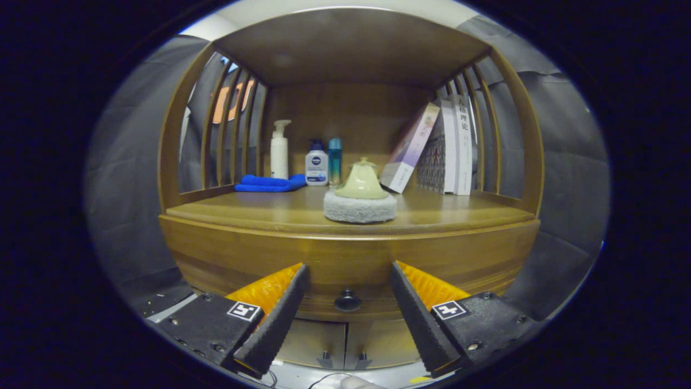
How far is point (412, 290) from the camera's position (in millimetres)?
93

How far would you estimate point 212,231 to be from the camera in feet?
0.472

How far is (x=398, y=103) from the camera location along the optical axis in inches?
17.62

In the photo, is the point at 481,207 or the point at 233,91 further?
the point at 233,91

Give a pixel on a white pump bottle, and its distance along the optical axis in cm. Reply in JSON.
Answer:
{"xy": [279, 150], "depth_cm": 41.2}

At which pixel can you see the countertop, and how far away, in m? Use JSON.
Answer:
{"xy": [458, 215], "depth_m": 0.174}

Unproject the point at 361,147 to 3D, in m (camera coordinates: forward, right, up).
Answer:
(0.480, 0.044, 0.151)

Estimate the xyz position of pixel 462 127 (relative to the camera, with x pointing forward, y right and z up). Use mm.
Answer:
(297, 254, 169)

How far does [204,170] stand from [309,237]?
10.66 inches

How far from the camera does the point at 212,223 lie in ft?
0.489

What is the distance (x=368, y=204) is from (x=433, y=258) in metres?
0.089

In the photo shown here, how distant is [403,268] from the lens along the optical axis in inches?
5.19

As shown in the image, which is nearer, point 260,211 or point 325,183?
point 260,211

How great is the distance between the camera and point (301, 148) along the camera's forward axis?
0.485 m

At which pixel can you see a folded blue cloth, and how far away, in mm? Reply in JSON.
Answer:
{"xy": [269, 184], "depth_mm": 359}

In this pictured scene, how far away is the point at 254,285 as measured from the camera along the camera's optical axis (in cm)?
9.5

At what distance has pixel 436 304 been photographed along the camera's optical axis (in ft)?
0.233

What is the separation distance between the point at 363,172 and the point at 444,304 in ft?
0.487

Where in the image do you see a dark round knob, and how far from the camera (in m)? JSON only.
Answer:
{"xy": [348, 300], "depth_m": 0.139}

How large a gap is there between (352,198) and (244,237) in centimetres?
11.2

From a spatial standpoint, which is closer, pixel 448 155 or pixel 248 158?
pixel 448 155

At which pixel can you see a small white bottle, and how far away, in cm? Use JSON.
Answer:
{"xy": [316, 163], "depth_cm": 45.6}
